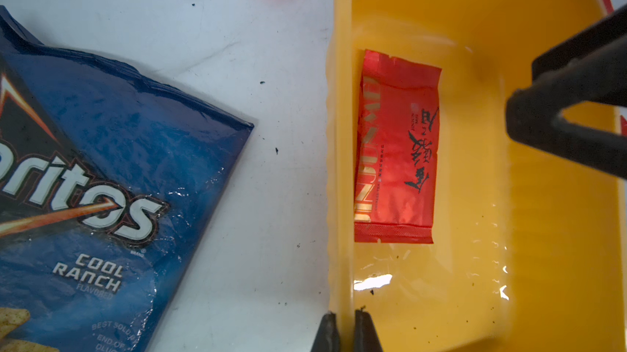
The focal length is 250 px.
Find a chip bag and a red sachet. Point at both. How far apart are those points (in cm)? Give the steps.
Chip bag: at (107, 156), depth ≈ 15.1 cm
Red sachet: at (399, 100), depth ≈ 16.3 cm
Difference in the image plane ≈ 18.5 cm
Depth difference = 16.3 - 15.1 = 1.2 cm
Straight-line distance = √(difference in the image plane² + depth difference²) = √(18.5² + 1.2²) = 18.5 cm
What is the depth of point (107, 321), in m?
0.138
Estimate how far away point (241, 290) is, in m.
0.161
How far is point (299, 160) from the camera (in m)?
0.180
